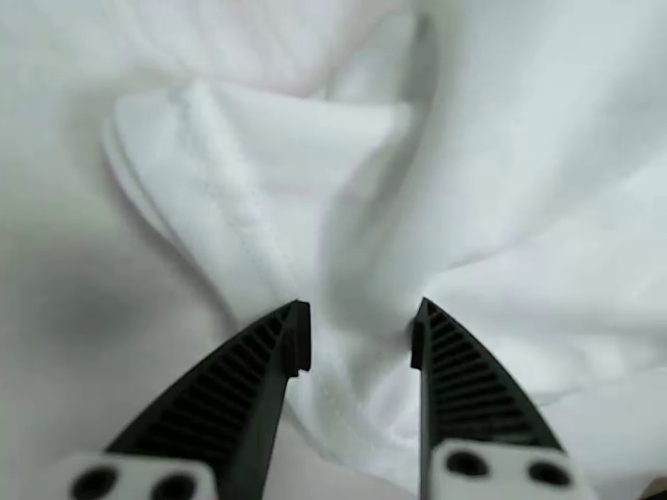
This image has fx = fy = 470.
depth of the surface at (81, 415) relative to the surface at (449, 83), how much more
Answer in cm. 2.9 cm
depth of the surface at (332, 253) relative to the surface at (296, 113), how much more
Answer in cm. 2.3 cm
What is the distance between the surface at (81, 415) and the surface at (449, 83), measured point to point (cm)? 13.9 cm
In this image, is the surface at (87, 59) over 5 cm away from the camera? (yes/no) yes
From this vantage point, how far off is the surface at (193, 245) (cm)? 12.3 cm
